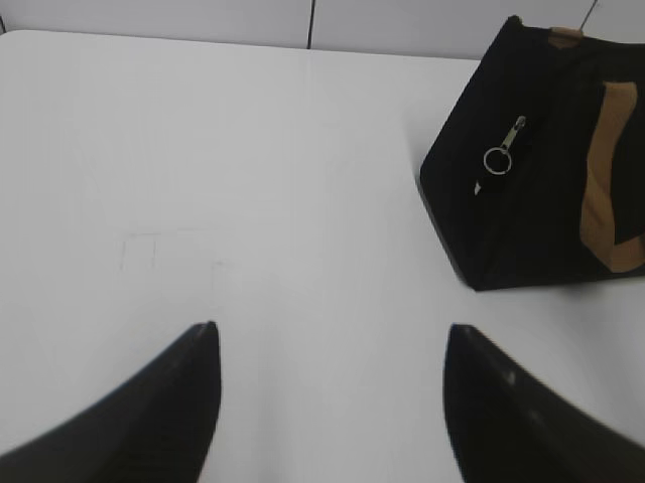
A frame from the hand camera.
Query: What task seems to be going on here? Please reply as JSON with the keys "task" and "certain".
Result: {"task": "possibly approaching or handling the black bag on the white table", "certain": false}
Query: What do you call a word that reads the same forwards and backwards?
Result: A word that reads the same in both directions is called a palindrome.
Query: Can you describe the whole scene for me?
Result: A mostly empty white surface fills the view, with some faint marks on its left side. At the upper right is a black fabric bag with tan straps and a metallic zipper pull, partly cut off by the edge of the picture. Two blurry dark gripper fingers reach in from the bottom corners.
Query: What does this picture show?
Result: A black bag with tan straps and a zipper pull with a ring lies on a white tabletop, with two dark gripper fingers at the bottom of the view.
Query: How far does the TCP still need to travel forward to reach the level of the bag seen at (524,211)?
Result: Approx. 24 cm.
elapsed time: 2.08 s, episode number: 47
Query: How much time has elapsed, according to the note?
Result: The elapsed time is 2.08 s.
